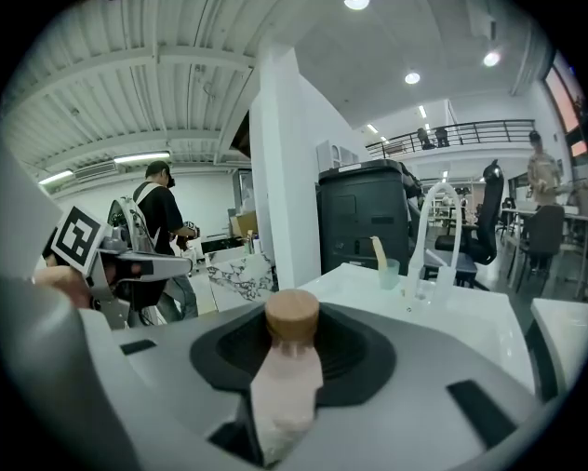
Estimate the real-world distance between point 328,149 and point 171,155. 328.8 cm
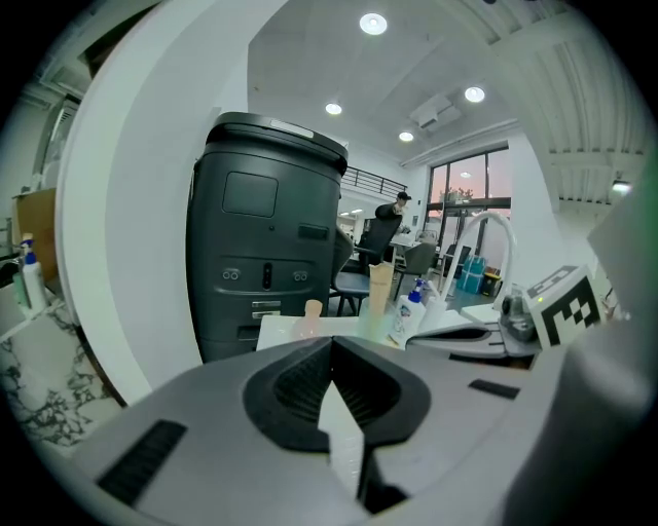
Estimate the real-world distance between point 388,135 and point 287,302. 615.2 cm
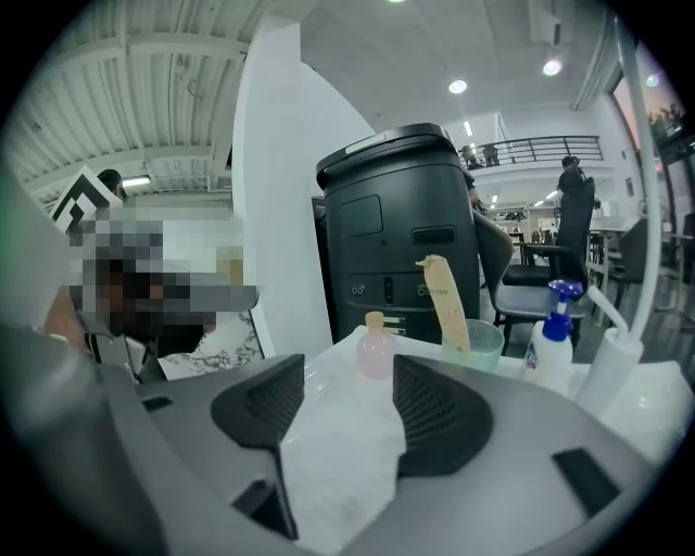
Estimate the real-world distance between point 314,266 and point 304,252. 6.3 cm
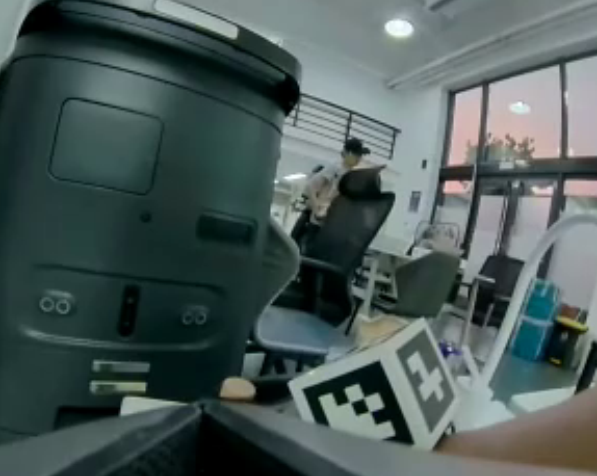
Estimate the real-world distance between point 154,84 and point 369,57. 639.7 cm
